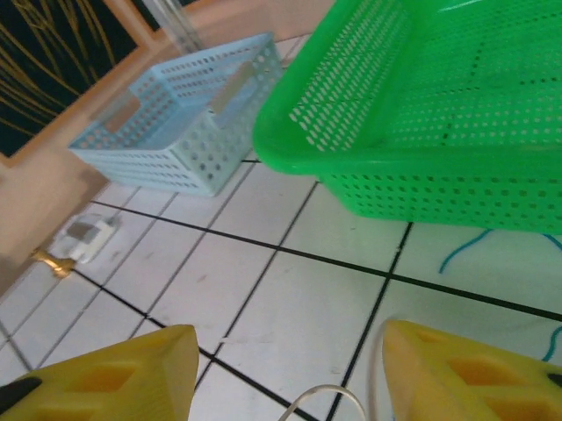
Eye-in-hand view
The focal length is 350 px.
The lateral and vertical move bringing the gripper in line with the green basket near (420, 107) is 12.6 cm right and 1.8 cm up.
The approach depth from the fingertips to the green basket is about 26.2 cm.
